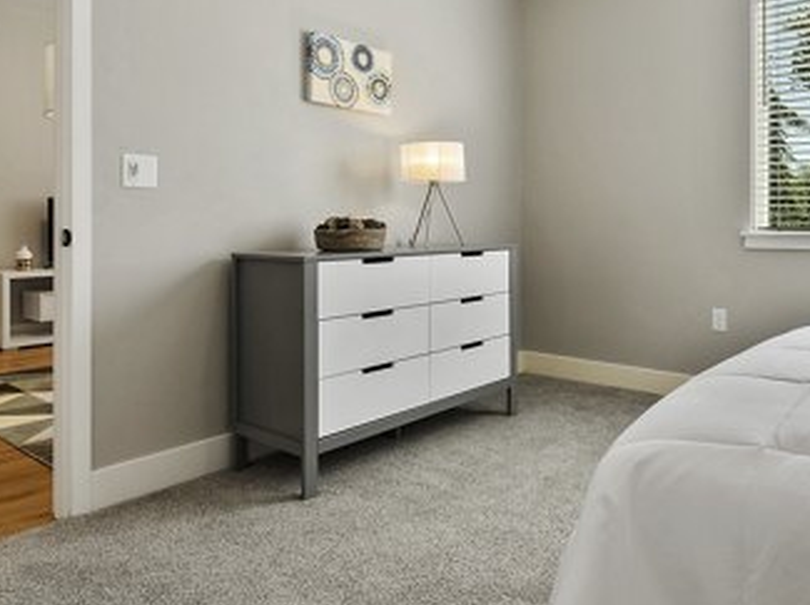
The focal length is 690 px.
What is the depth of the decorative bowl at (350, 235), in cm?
275.6
